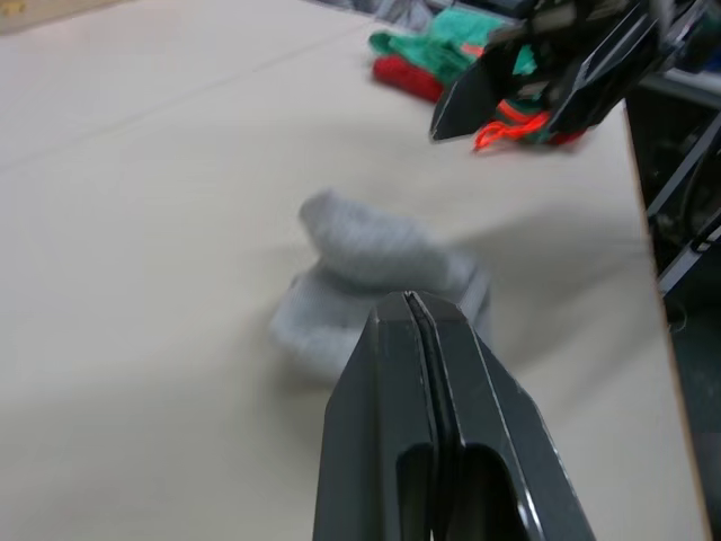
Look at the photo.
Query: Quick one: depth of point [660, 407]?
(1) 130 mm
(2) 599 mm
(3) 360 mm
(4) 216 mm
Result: 4
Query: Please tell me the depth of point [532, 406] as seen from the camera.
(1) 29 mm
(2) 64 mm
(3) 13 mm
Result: 2
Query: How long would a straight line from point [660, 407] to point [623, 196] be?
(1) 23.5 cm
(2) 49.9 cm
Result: 1
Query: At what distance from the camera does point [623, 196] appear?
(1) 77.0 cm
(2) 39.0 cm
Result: 2
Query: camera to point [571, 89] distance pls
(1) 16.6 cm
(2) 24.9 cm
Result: 1
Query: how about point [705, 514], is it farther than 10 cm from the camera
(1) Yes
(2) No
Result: 1
